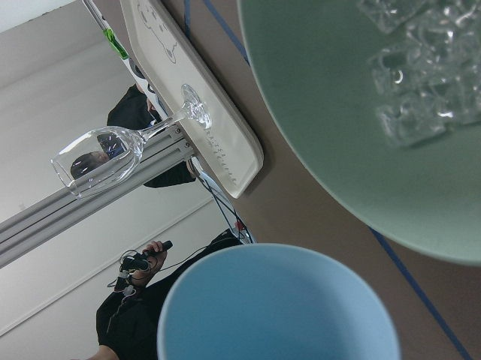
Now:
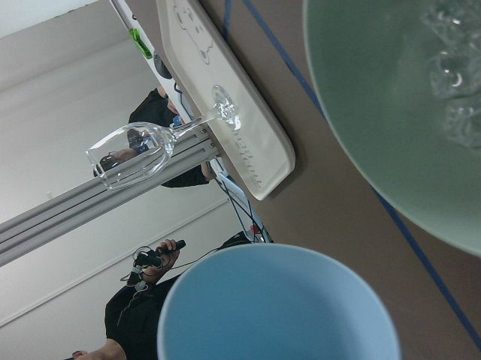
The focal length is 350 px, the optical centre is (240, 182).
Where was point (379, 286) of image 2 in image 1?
hidden
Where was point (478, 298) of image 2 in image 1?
[406, 263]
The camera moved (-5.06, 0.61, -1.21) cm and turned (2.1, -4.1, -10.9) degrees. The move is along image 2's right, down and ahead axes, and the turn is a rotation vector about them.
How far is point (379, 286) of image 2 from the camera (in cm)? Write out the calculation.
In image 1: hidden, so can't triangulate
Depth by eye ≈ 39.0 cm
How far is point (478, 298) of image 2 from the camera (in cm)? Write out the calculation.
In image 1: (406, 263)
Lens distortion: small
Without the rotation = (406, 263) rotated by (-2.1, 4.1, 10.9) degrees = (419, 314)
Disparity in x = 419 − 478 = -59 px
Pixels from centre = 419 − 240 = 179 px
Depth = (focal length × move right − pixels from centre × move ahead) / disparity = (350 × (-5.06) − 179 × (-1.21)) / (-59) = (-1771 − (-216.59)) / (-59) = -1554.41 / (-59) = 26.3 cm
